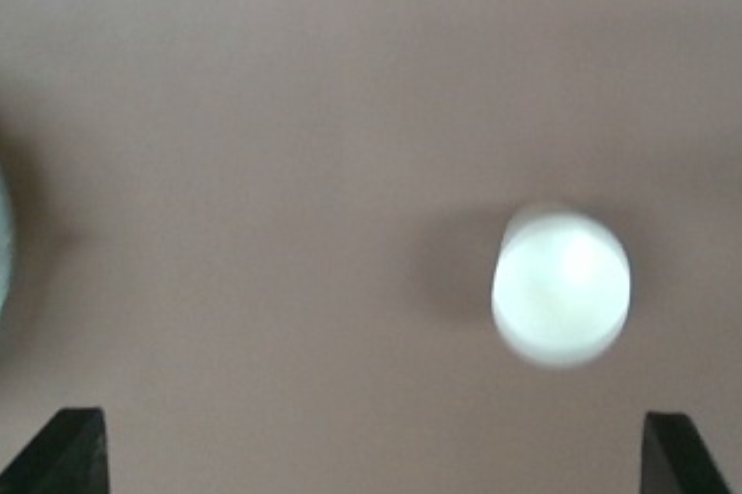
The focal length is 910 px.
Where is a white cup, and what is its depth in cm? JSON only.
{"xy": [560, 289], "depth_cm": 51.4}
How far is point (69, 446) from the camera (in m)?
0.14
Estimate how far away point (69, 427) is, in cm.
14.2
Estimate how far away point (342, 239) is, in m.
0.59
